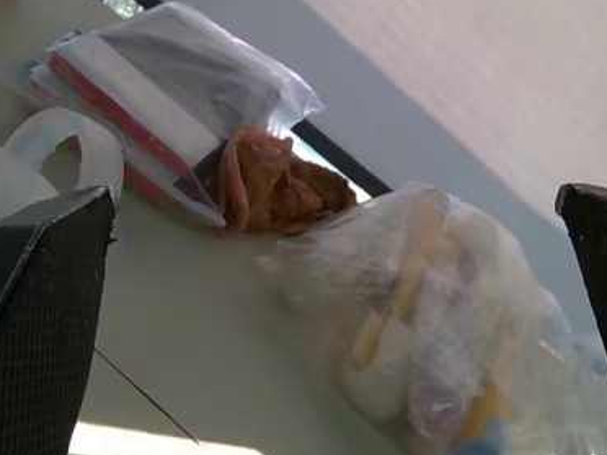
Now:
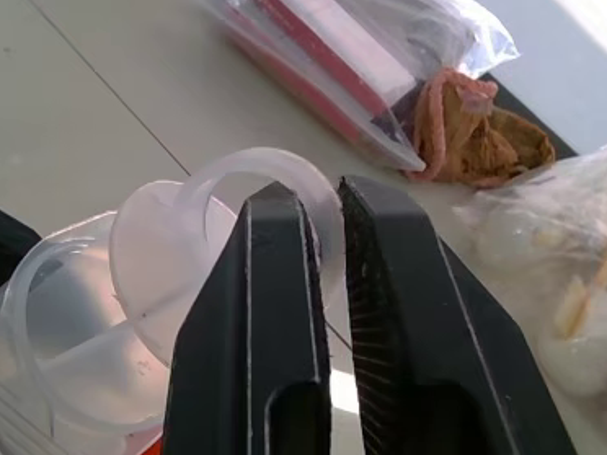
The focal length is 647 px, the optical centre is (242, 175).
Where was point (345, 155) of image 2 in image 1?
[157, 217]
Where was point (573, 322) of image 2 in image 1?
[369, 352]
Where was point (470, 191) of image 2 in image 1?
[275, 240]
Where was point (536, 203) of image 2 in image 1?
[331, 246]
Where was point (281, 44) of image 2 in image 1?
[83, 114]
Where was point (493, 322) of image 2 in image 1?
on the gripper
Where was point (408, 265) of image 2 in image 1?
on the gripper
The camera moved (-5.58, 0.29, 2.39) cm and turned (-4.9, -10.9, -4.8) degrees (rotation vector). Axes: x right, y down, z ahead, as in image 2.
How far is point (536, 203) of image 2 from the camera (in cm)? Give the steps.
In image 1: (331, 246)
Lens distortion: small
Corrected for the turn = (331, 246) rotated by (4.9, 10.9, 4.8) degrees = (456, 205)
Parallax in x = 456 - 536 = -80 px
Pixels from centre = 456 - 242 = 214 px
Depth = (focal length · move right - pixels from centre · move ahead) / parallax = (647 · (-5.58) - 214 · 2.39) / (-80) = (-3610.26 - 511.46) / (-80) = -4121.72 / (-80) = 51.5 cm
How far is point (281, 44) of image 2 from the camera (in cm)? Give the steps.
In image 1: (83, 114)
Lens distortion: small
Corrected for the turn = (83, 114) rotated by (4.9, 10.9, 4.8) degrees = (216, 52)
Parallax in x = 216 - 281 = -65 px
Pixels from centre = 216 - 242 = -26 px
Depth = (focal length · move right - pixels from centre · move ahead) / parallax = (647 · (-5.58) - (-26) · 2.39) / (-65) = (-3610.26 - (-62.14)) / (-65) = -3548.12 / (-65) = 54.6 cm
